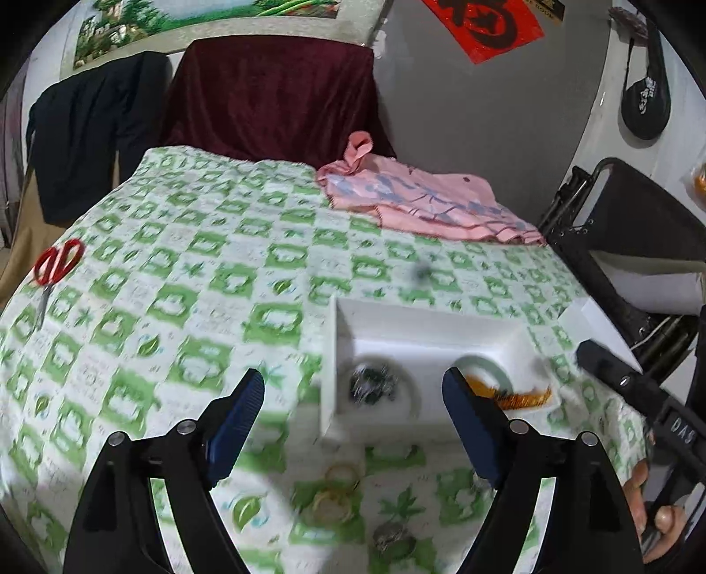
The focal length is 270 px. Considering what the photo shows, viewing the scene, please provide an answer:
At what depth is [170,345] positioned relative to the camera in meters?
0.17

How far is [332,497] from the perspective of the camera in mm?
130

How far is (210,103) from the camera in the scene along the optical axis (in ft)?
1.27

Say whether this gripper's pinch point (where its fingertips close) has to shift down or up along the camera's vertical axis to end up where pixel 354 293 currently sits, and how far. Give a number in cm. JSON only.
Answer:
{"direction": "up", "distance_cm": 4.2}

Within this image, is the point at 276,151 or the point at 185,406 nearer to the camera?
the point at 185,406

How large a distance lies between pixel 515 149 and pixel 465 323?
77.7cm

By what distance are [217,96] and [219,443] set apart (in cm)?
60.4

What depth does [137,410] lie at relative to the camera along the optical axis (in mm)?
126

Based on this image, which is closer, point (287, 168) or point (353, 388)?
point (353, 388)

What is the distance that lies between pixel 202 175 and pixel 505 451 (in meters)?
0.53

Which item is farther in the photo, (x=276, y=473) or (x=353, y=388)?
(x=353, y=388)

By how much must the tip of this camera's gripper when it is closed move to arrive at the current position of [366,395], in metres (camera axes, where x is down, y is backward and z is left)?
(0.033, -0.055, -0.009)

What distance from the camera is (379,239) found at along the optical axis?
0.35 metres

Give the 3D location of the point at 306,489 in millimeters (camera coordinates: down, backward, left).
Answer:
(110, -129, 28)

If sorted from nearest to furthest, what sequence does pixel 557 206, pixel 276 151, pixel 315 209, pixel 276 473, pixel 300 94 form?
pixel 276 473 → pixel 315 209 → pixel 300 94 → pixel 276 151 → pixel 557 206

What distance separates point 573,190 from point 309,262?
2.865 ft

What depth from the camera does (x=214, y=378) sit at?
0.17m

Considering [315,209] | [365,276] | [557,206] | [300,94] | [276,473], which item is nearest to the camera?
[276,473]

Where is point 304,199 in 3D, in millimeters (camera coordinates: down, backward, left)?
(-153, -384, 75)

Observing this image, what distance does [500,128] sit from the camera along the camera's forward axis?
0.61 meters

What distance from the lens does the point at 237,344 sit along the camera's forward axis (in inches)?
7.45

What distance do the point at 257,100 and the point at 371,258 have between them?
1.362 ft

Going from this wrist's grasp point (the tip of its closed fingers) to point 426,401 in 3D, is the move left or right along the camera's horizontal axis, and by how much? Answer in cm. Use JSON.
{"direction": "right", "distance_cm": 5.6}

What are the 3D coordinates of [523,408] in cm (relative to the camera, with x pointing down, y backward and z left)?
(8.3, -16.9, -13.2)

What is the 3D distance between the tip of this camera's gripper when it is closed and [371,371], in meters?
0.08

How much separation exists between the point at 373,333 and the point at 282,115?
47.2 cm

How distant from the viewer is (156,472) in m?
0.05
